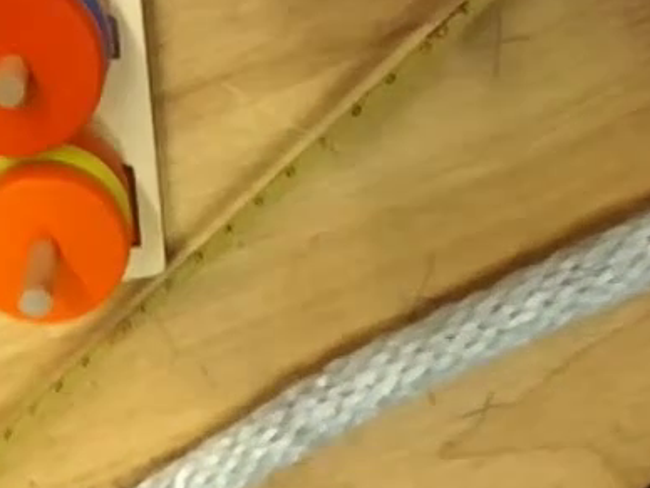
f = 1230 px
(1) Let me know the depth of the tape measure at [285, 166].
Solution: 29.9 cm
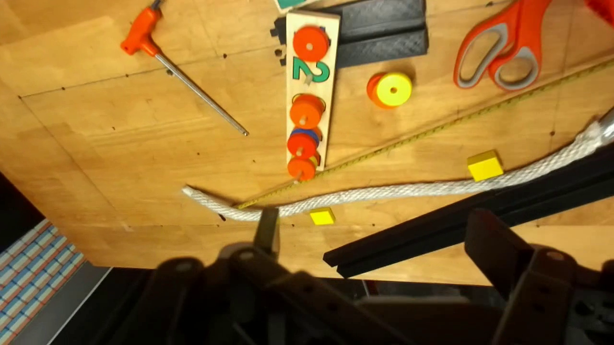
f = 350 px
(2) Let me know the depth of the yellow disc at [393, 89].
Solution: 38.1 cm
